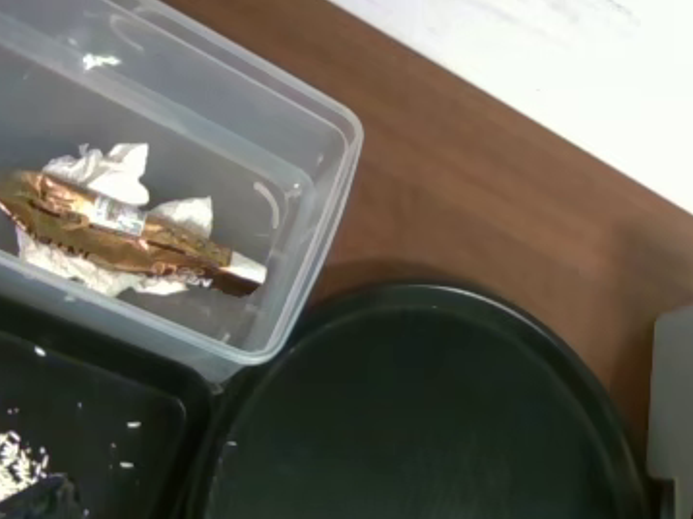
From the hand's current position, the white tissue @ x=107, y=175 is to the left.
Looking down the gripper's axis, the fingertips are behind the white tissue @ x=107, y=175 by 0.299 m.
The forward distance from the fingertips along the tool axis to the golden-brown wrapper is 0.273 m.
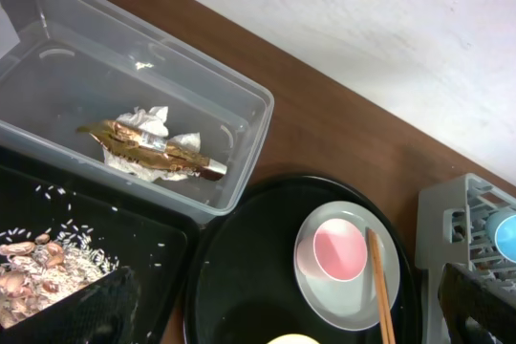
From the hand's current position, the shallow black tray @ x=247, y=307 is to the left.
Looking down the gripper's axis, the fingertips are behind the gold-brown wrapper by 0.271 m.
The forward distance from the fingertips along the tool axis to the wooden chopstick is 0.235 m.
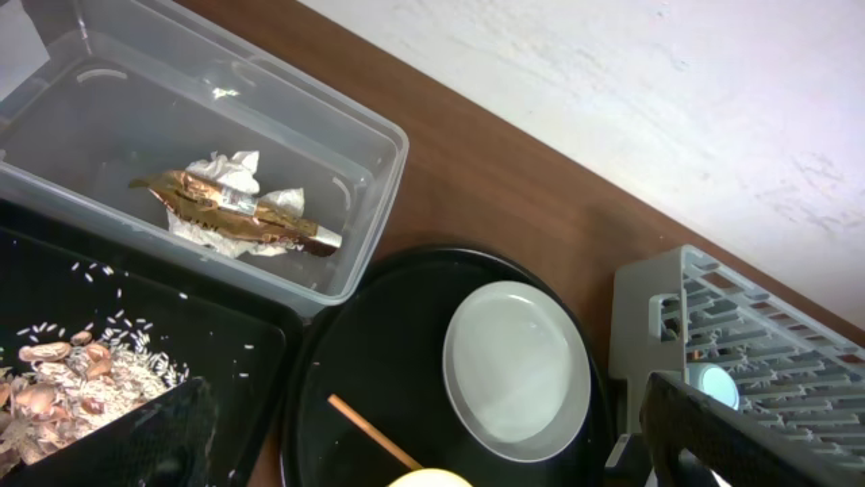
From the hand's current position, the wooden chopstick is to the left.
Looking down the gripper's axis, the fingertips are behind the shallow black tray @ x=371, y=356 by 0.268 m.
The forward distance from the fingertips along the tool axis to the wooden chopstick is 0.224 m.
